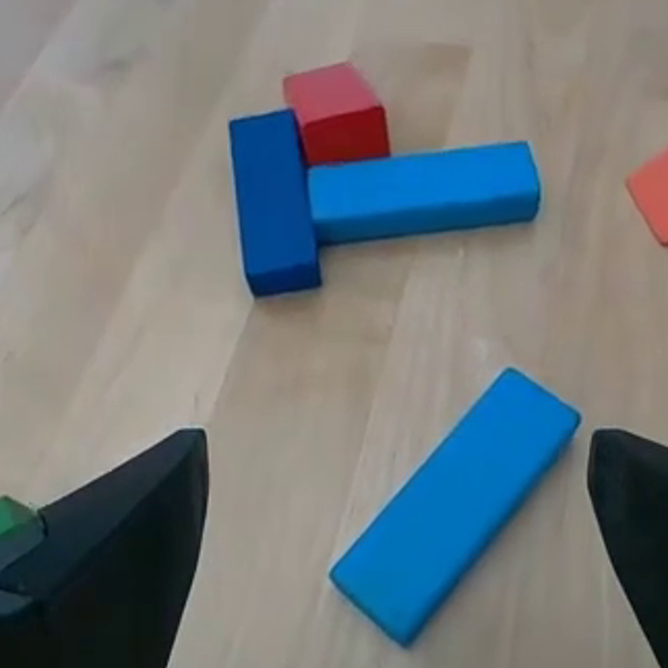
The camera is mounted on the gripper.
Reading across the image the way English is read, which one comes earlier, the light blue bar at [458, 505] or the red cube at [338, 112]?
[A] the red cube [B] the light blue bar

[A] the red cube

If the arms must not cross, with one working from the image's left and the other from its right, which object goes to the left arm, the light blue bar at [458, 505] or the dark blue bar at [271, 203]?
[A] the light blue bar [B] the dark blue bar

[B] the dark blue bar

